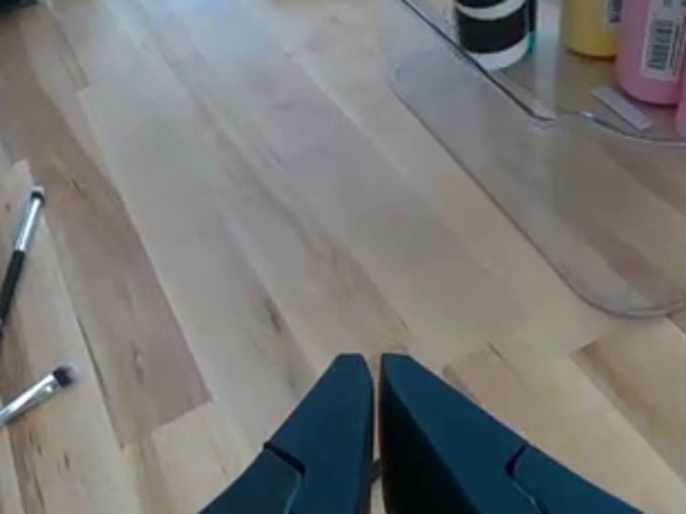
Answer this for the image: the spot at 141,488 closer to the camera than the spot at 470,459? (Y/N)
N
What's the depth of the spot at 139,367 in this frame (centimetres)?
32.4
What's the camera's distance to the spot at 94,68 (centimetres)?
49.8
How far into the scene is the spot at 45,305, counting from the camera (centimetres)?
35.9
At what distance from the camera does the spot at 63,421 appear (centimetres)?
31.1
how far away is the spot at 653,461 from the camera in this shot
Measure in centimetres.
26.1
